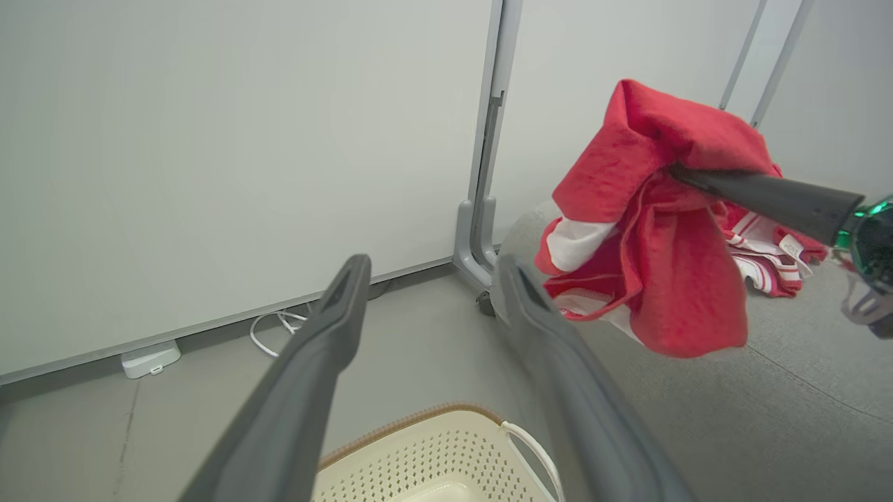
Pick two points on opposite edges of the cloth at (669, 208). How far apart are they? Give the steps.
Physical span ~ 12.5 cm
Edges: (628, 331), (705, 105)
Apparent span = sqrt((705 - 628)**2 + (331 - 105)**2) = 239 px
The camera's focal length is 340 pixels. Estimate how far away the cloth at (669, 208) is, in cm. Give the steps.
Distance from the camera = focal length * physical span / apparent span = 340 * 12.5 / 239 = 17.8 cm
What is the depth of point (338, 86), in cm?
58.9
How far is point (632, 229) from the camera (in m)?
0.175
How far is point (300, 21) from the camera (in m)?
0.516
